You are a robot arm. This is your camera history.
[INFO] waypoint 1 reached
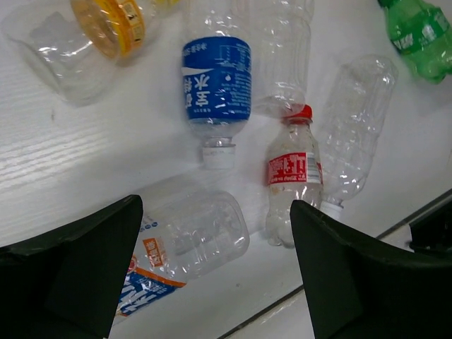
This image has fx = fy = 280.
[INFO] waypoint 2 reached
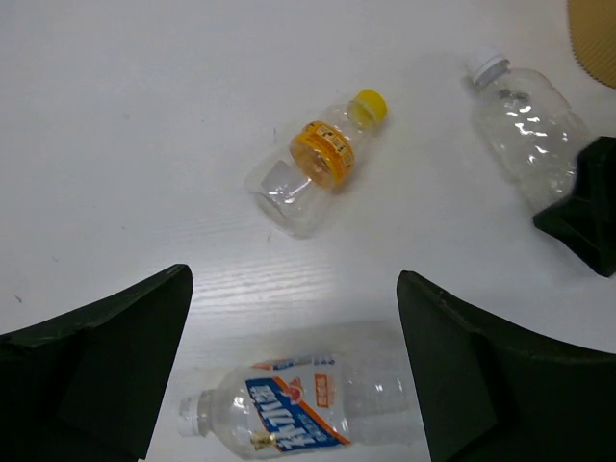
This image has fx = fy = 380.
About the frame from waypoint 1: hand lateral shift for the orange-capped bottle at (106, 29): 0.087 m to the left
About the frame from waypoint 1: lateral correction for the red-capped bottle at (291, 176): right
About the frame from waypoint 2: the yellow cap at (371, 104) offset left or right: 0.060 m to the right
